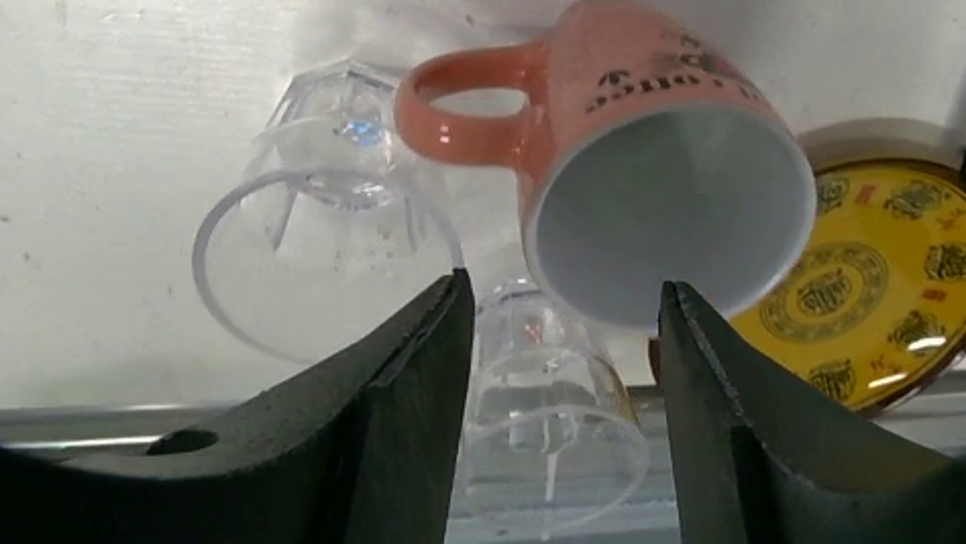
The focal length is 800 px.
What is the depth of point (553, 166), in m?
0.171
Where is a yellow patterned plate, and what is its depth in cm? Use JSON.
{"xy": [899, 276], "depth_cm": 33.1}
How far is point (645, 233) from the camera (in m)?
0.197
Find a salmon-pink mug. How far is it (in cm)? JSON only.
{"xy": [661, 172], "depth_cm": 18.6}
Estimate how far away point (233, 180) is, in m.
0.257
